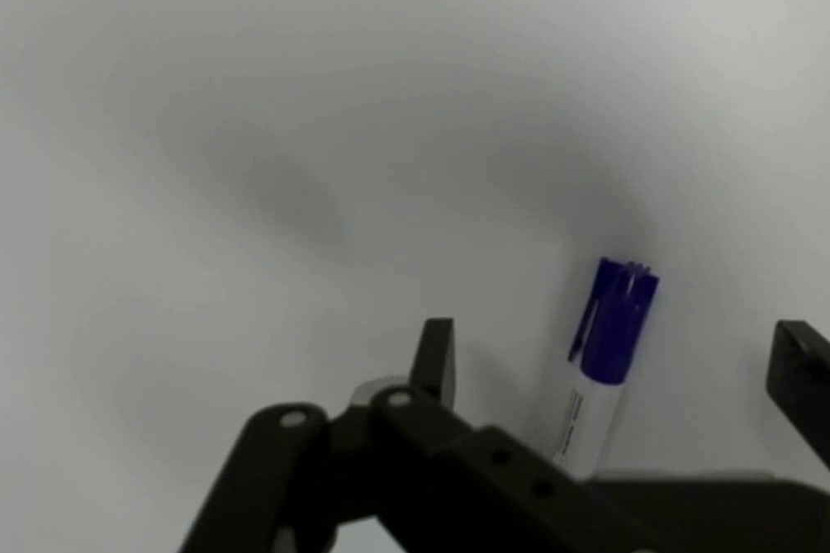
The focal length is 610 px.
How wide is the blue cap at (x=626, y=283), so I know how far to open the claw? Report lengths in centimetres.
roughly 1.9 cm
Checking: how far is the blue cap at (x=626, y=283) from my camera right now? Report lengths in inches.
The blue cap at (x=626, y=283) sits about 7.2 in away.
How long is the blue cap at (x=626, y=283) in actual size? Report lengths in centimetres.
I'd say 3.9 cm.
